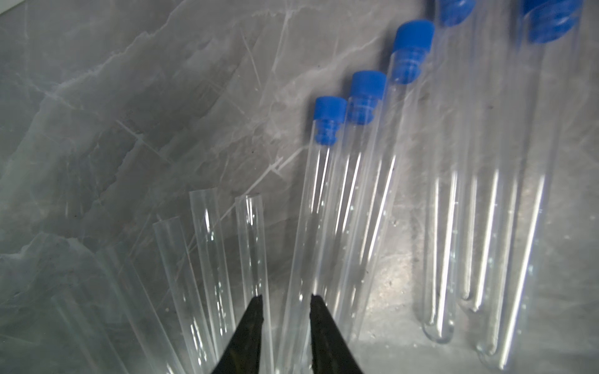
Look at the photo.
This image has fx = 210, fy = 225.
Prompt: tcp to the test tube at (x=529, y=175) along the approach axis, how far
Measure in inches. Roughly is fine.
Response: ~1 inch.

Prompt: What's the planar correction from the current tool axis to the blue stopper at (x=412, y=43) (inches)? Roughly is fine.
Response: It's 2 inches to the right and 4 inches up.

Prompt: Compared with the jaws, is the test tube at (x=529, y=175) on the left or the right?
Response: Right.

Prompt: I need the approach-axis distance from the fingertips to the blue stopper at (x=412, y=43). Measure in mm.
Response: ~43 millimetres.

